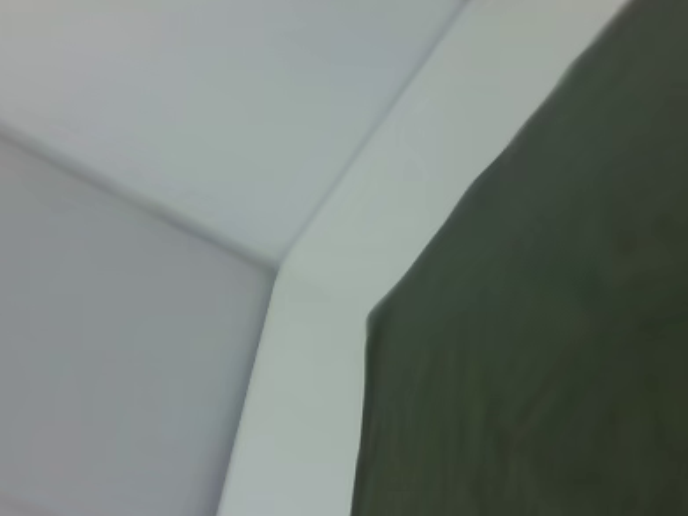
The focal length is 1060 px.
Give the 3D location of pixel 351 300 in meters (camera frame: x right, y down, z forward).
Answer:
(0.006, 0.035, 0.881)

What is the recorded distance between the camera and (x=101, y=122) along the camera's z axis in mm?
1101

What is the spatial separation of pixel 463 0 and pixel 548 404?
554mm

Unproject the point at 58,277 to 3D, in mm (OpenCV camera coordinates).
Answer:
(-287, 19, 1063)

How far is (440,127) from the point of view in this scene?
86.6cm

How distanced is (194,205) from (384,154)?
0.260m

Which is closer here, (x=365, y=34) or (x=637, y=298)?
(x=637, y=298)

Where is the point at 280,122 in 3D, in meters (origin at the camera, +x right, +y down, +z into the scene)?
(-0.063, -0.135, 1.071)

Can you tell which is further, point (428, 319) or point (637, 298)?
point (428, 319)

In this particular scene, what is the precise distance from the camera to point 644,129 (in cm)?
52.9

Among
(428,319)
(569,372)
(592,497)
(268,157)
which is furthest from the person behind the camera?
(268,157)

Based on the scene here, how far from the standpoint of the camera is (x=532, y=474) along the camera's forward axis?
0.469 m

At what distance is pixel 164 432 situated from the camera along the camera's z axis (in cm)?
101.9

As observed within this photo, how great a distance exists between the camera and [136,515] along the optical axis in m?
0.951

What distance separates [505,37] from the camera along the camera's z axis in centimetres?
81.2

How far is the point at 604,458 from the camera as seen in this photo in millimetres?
423

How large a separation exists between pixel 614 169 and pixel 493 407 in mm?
131

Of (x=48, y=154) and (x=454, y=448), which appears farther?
(x=48, y=154)

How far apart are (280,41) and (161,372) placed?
1.125ft

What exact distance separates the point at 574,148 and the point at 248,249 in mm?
642

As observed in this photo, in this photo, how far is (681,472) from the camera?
14.80 inches

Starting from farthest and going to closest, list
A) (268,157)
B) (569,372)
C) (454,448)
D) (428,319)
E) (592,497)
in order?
(268,157), (428,319), (454,448), (569,372), (592,497)

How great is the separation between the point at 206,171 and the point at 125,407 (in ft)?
0.883
